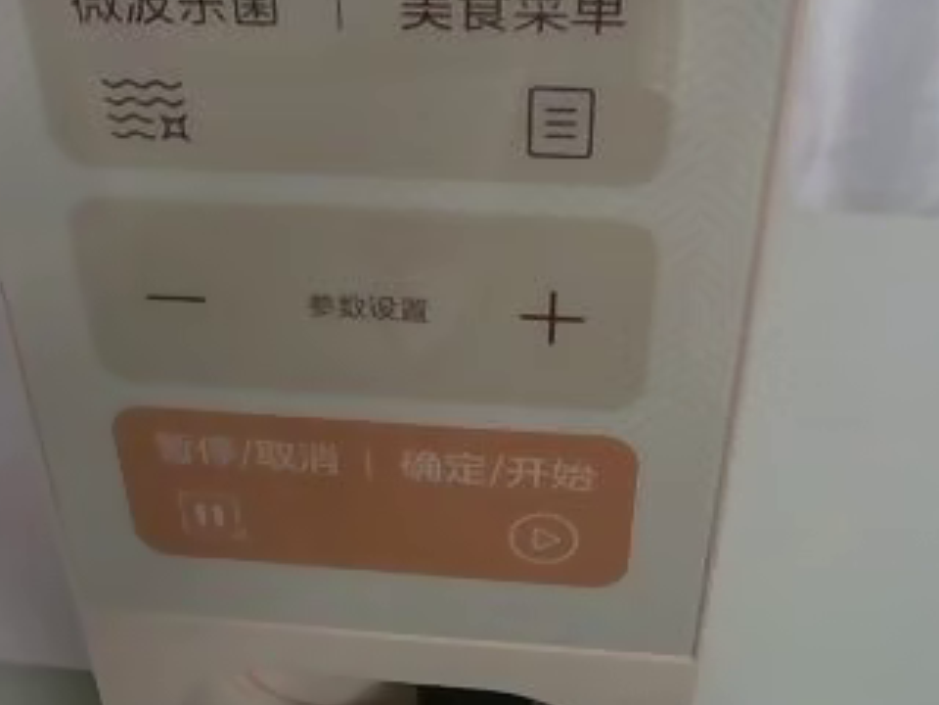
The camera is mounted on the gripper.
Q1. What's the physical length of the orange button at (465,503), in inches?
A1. approximately 2.3 inches

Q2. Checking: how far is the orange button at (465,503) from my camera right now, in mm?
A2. approximately 130 millimeters

